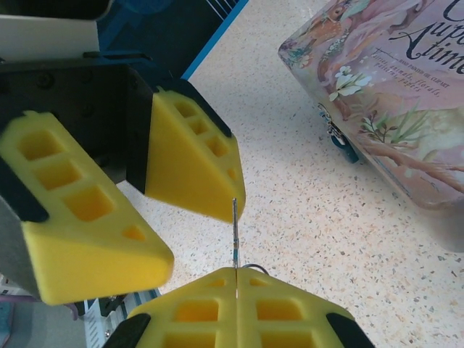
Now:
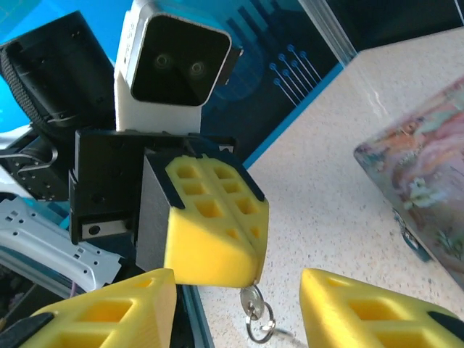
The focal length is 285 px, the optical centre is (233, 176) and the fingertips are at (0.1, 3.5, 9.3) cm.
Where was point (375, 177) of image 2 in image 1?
[301, 72]
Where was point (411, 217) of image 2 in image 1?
[336, 107]
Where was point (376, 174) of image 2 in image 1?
[301, 69]
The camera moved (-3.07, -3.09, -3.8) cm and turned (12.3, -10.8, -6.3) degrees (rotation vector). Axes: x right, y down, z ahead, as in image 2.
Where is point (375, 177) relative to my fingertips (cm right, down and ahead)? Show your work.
In image 1: (301, 72)
Lens distortion: small
With the camera's turn undone = (301, 72) rotated by (-12.3, 10.8, 6.3) degrees = (364, 144)
Disparity in y = 144 - 177 = -33 px
Pixels from centre = 144 - 176 = -32 px
Depth = (focal length × move down - pixels from centre × move ahead) / disparity = (285 × (-3.09) - (-32) × (-3.8)) / (-33) = (-880.65 - 121.6) / (-33) = -1002.25 / (-33) = 30.4 cm
Right of the camera ≈ 15.4 cm
Down from the camera ≈ 0.0 cm
Offset = (right, down, depth) - fingertips = (15.4, 0.0, 30.4) - (0.1, 3.5, 9.3) = (15.3, -3.5, 21.1) cm
Between the fingers? no
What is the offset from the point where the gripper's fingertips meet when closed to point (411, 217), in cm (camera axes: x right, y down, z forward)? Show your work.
In image 1: (336, 107)
Lens distortion: small
With the camera's turn undone = (336, 107) rotated by (-12.3, 10.8, 6.3) degrees = (403, 182)
Disparity in y = 182 - 217 = -35 px
Pixels from centre = 182 - 176 = 6 px
Depth = (focal length × move down - pixels from centre × move ahead) / disparity = (285 × (-3.09) - 6 × (-3.8)) / (-35) = (-880.65 - (-22.8)) / (-35) = -857.85 / (-35) = 24.5 cm
Right of the camera ≈ 15.5 cm
Down from the camera ≈ 3.5 cm
Offset = (right, down, depth) - fingertips = (15.5, 3.5, 24.5) - (0.1, 3.5, 9.3) = (15.4, 0.0, 15.2) cm
Between the fingers? no
